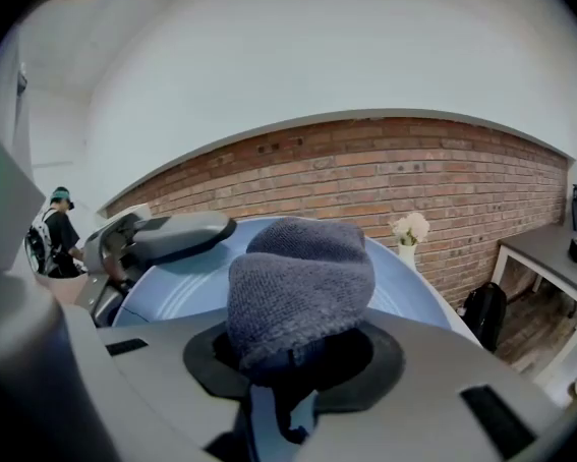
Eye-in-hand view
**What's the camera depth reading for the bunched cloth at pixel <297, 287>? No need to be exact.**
Estimated at 68 mm.

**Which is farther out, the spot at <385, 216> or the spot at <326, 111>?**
It's the spot at <385, 216>.

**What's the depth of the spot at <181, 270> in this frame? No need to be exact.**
It's 115 mm away.

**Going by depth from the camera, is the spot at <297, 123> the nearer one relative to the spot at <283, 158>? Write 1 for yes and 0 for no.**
1

